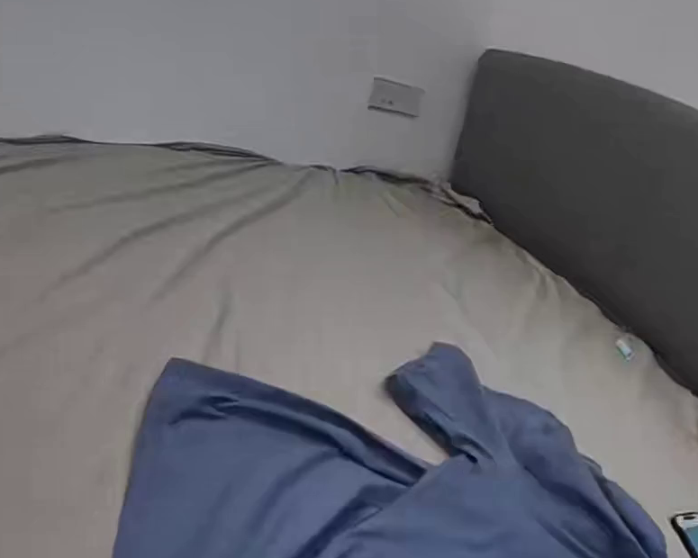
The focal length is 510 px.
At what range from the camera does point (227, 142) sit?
1.448 m

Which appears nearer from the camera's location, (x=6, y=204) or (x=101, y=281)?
(x=101, y=281)

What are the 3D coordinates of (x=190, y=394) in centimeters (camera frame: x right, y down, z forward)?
(-15.0, 11.0, 46.4)

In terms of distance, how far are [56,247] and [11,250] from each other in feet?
0.223

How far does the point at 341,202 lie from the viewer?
49.01 inches

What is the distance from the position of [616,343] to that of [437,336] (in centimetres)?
49.3

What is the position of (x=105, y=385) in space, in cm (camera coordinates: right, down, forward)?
(-23.1, 9.9, 44.4)

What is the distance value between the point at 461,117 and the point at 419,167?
0.229 metres

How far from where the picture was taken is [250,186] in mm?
1173

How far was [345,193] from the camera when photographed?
4.378 feet

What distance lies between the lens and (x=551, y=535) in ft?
1.475

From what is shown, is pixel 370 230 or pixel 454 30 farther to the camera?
pixel 454 30

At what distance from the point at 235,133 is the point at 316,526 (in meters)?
1.276

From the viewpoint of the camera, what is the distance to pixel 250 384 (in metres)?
0.493

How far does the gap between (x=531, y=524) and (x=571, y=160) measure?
105.4 cm

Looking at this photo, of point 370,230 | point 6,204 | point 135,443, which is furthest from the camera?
point 370,230

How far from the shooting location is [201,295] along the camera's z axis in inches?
25.72

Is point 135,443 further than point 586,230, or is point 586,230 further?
point 586,230

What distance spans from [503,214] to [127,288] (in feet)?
3.823

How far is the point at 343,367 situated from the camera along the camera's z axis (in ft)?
1.960

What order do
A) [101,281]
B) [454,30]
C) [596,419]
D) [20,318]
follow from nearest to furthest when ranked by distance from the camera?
[20,318] < [101,281] < [596,419] < [454,30]

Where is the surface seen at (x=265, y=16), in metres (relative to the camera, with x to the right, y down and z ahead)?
(-0.178, -0.734, 1.326)

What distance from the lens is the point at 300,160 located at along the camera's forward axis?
156.3cm
